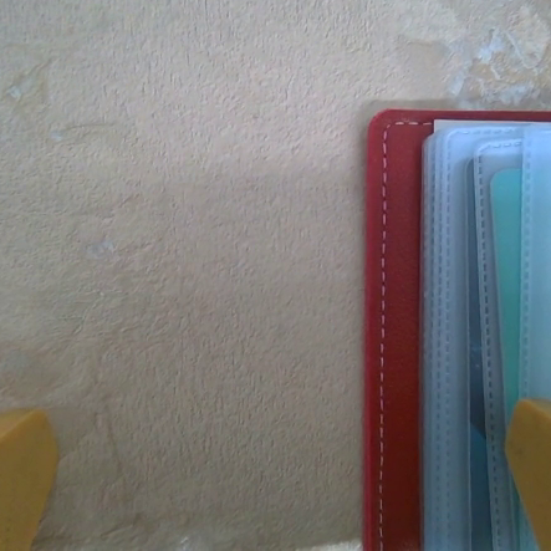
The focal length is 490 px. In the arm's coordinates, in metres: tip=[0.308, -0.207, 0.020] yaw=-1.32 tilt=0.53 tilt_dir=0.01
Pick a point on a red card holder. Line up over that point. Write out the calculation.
Red card holder: pixel (397, 131)
Spot straight below the gripper: (269, 415)
Offset right in the picture: about 0.027 m
Offset up in the picture: about 0.061 m
Picture right, in the arm's axes = (cos(yaw), sin(yaw)) = (cos(-1.32), sin(-1.32)) = (0.248, -0.969)
Picture up, in the arm's axes = (-sin(yaw), cos(yaw)) = (0.969, 0.248)
Move = offset right * picture right + offset up * picture up = 0.027 * (0.248, -0.969) + 0.061 * (0.969, 0.248) = (0.066, -0.011) m
New position = tip + move = (0.308, -0.207) + (0.066, -0.011) = (0.374, -0.218) m
Distance to move = sqrt(0.066^2 + (-0.011)^2) = 0.067 m
Lined up before the move (within 0.02 m)? 0.067 >= 0.02, so no
